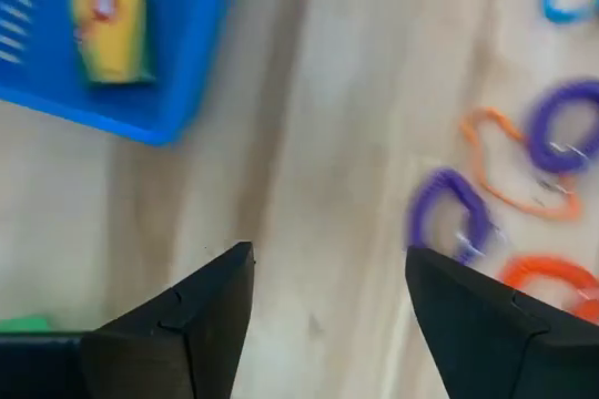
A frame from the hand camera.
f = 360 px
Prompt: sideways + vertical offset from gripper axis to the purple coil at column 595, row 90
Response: right 0.142 meters; up 0.047 meters

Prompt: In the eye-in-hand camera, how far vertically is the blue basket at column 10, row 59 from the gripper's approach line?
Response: up 0.062 meters

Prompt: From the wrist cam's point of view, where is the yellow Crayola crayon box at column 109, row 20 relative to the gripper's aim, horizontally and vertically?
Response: left 0.099 meters; up 0.079 meters

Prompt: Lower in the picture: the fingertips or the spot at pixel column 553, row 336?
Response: the spot at pixel column 553, row 336

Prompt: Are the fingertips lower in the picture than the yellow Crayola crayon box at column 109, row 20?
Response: yes

